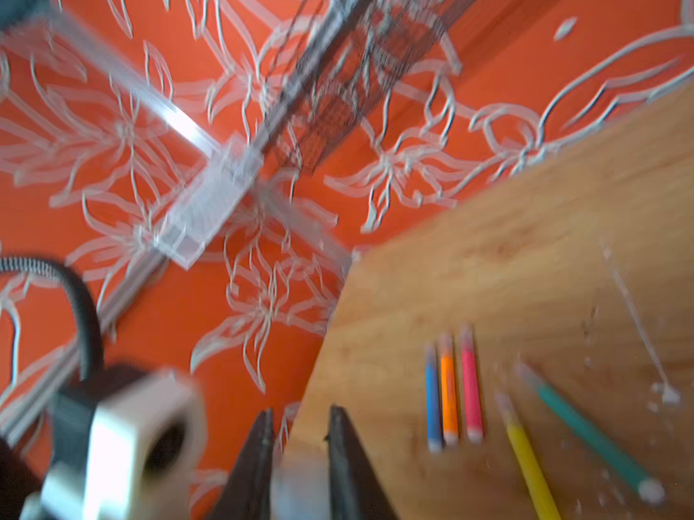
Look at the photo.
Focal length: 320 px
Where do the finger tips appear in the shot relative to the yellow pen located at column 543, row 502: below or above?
above
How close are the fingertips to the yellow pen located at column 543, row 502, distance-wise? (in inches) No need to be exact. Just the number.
12
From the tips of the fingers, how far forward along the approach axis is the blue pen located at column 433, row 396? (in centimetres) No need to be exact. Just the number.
22
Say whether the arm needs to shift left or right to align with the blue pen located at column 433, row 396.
right
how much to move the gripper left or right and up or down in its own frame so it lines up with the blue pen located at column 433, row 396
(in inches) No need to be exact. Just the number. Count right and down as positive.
7, 10
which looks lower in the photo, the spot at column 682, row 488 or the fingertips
the spot at column 682, row 488
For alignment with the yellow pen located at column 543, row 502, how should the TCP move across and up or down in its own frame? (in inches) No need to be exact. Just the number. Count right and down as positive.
8, 8
